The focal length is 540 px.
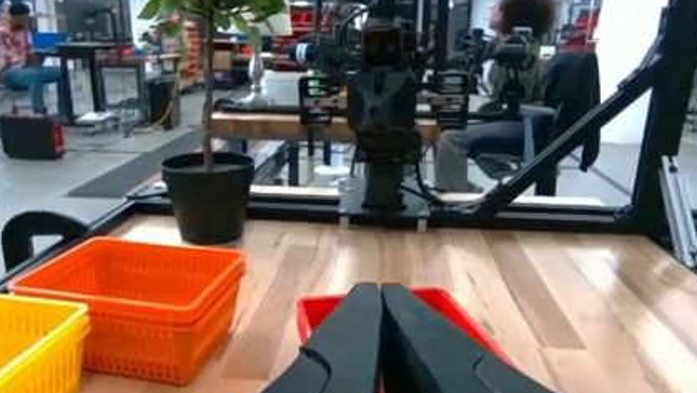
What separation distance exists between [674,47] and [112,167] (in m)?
4.249

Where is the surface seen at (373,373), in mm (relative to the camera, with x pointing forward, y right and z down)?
(68, 3, 22)

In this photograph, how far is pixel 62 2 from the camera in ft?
15.569

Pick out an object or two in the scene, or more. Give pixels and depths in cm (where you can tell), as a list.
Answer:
- orange basket (135, 303): 38.2 cm
- red basket (443, 312)

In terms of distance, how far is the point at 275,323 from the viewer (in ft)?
1.635

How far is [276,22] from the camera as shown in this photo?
0.655m

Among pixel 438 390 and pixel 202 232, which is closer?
pixel 438 390

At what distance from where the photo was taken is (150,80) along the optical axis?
207.52 inches

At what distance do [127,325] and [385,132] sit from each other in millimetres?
442

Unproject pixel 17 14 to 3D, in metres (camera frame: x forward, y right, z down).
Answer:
(4.572, -2.837, -1.560)

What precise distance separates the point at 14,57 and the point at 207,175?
504.3 centimetres

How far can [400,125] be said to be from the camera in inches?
26.61

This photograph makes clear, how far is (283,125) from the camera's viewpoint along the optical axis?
1785mm

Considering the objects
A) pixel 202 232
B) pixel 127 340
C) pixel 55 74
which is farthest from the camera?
pixel 55 74

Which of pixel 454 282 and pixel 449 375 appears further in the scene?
pixel 454 282

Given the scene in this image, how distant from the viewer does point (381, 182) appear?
2.502ft

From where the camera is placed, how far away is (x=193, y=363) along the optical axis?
40.2 centimetres

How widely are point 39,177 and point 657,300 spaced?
4.346m
